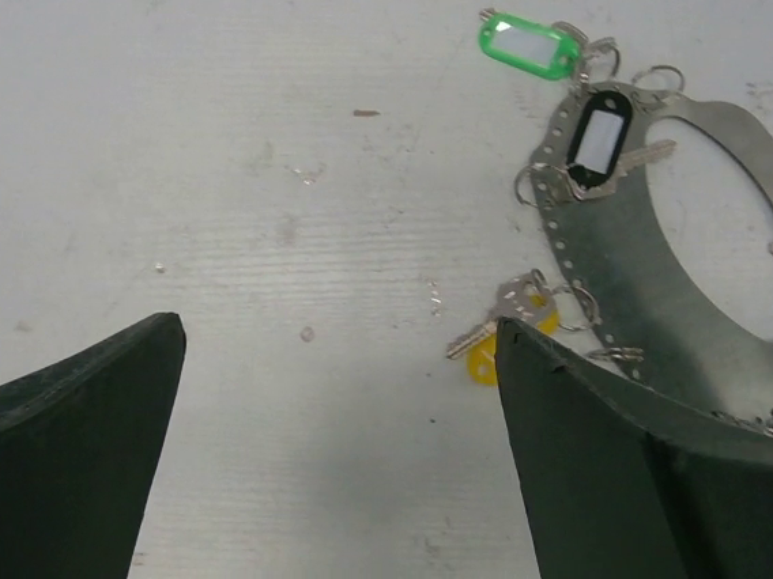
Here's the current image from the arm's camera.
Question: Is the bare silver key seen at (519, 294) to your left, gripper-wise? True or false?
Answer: false

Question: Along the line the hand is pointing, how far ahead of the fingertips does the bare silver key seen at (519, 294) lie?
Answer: 7.7 cm

